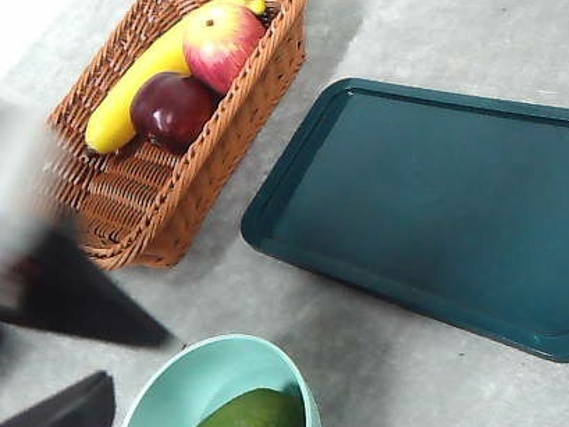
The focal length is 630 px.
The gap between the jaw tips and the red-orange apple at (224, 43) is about 424 millimeters.
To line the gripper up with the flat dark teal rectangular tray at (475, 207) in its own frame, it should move 84 millimeters to the right and 55 millimeters down.
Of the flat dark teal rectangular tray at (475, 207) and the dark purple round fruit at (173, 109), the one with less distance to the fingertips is the flat dark teal rectangular tray.
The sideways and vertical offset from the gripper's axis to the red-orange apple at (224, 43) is 94 millimeters to the left and 36 millimeters up.
